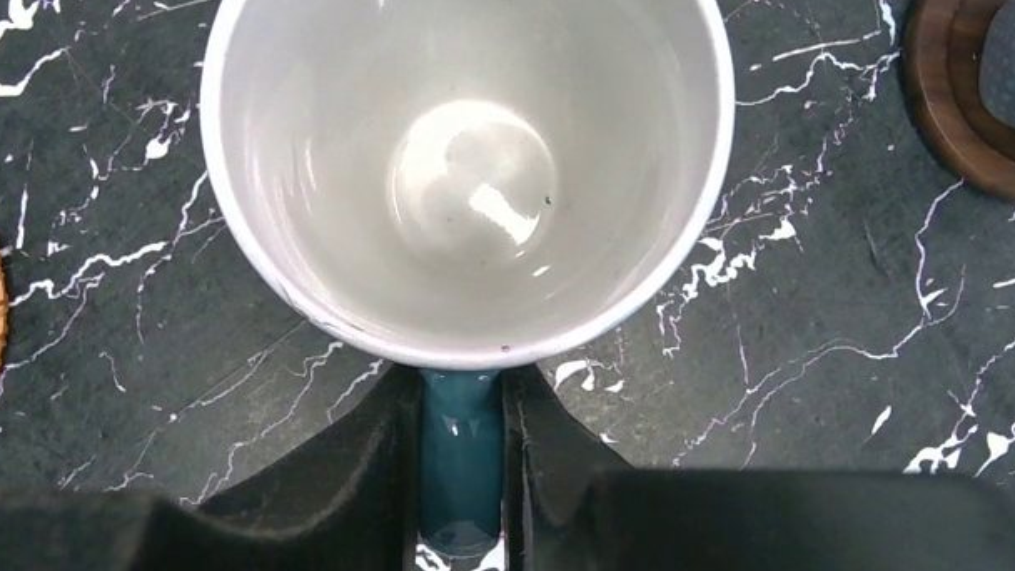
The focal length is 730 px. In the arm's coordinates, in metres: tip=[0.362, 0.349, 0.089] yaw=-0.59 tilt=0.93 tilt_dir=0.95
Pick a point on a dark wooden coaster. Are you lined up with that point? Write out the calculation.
Dark wooden coaster: at (994, 156)
Going straight down, the gripper lands at: (464, 370)
Error right in the picture: about 0.164 m
Error up in the picture: about 0.059 m
Picture right, in the arm's axes = (cos(yaw), sin(yaw)) = (cos(-0.59), sin(-0.59)) = (0.831, -0.556)
Picture up, in the arm's axes = (-sin(yaw), cos(yaw)) = (0.556, 0.831)
Move = error right * picture right + error up * picture up = 0.164 * (0.831, -0.556) + 0.059 * (0.556, 0.831) = (0.169, -0.042) m
Target = tip + move = (0.362, 0.349) + (0.169, -0.042) = (0.531, 0.307) m
Distance to move = sqrt(0.169^2 + (-0.042)^2) = 0.174 m
Lined up (within 0.02 m)? 0.174 >= 0.02, so no
